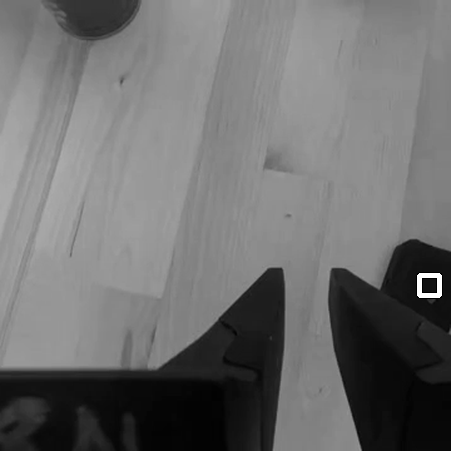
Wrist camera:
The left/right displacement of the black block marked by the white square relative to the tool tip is 82 millimetres to the right.
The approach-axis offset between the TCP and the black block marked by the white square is 111 millimetres.
